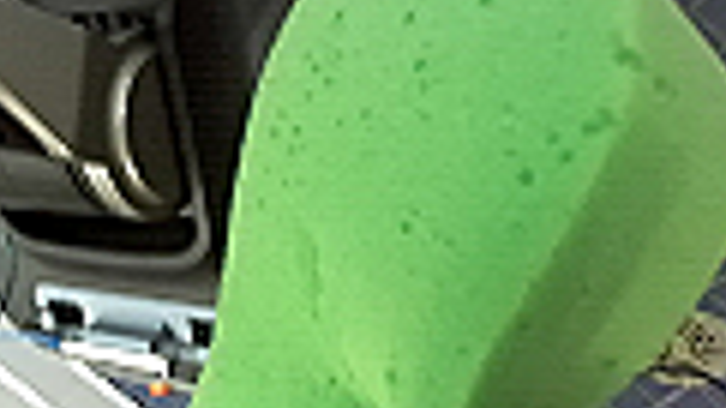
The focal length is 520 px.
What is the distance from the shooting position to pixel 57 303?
48.3cm

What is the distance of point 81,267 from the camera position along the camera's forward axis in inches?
17.92

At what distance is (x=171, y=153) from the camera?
1.125 feet

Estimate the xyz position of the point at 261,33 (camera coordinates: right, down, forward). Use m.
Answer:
(-0.068, -0.114, 0.352)

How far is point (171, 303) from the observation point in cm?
44.3

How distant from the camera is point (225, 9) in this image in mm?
342

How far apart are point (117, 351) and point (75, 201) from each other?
0.16m

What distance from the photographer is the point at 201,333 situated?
44.7 cm

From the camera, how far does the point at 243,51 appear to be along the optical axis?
1.149 feet

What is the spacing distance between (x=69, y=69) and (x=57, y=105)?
0.073ft

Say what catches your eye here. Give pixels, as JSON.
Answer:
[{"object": "bright green sponge", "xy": [483, 213]}]

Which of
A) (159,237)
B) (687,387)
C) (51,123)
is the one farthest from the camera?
(687,387)

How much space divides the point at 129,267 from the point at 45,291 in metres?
0.11

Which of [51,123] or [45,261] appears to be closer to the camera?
[51,123]

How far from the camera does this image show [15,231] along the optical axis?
1.417ft

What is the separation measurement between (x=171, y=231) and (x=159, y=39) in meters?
0.16

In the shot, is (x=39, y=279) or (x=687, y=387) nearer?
(x=39, y=279)

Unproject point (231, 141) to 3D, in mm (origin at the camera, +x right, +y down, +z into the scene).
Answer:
(-91, -43, 359)
